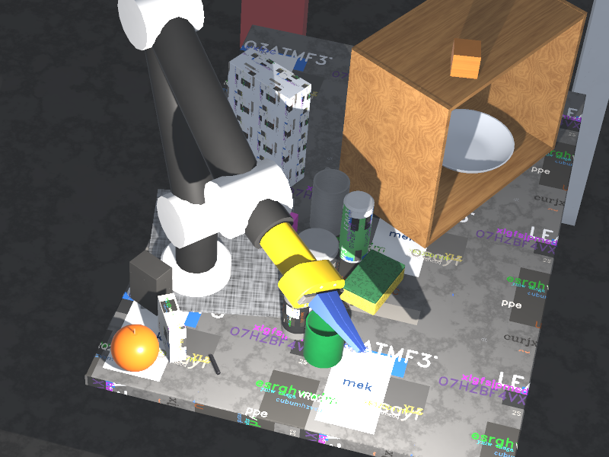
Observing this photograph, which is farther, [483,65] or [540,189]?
[540,189]

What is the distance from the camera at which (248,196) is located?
2187mm

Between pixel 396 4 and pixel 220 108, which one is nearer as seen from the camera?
pixel 220 108

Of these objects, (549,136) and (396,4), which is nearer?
(549,136)

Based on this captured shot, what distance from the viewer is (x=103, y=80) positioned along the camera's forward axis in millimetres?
4210

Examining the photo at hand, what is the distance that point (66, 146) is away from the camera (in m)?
4.005

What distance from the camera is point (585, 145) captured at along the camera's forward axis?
3.709 metres

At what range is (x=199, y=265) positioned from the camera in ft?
8.235

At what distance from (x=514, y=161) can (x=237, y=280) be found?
617 millimetres

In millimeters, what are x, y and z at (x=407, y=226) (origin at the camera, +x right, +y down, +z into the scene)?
(185, -3, 2654)

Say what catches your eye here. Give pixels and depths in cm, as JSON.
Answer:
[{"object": "mug", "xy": [321, 343], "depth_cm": 239.7}, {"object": "sponge", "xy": [372, 282], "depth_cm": 253.7}]

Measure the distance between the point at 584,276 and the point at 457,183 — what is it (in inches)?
44.03

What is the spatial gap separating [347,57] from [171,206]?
29.51 inches

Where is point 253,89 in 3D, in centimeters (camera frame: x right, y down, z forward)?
(-9.0, -24.7, 262.5)

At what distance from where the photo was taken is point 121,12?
2.295 meters

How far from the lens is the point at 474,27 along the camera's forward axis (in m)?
2.582

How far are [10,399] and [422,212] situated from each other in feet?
4.118

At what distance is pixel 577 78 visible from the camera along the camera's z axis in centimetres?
357.5
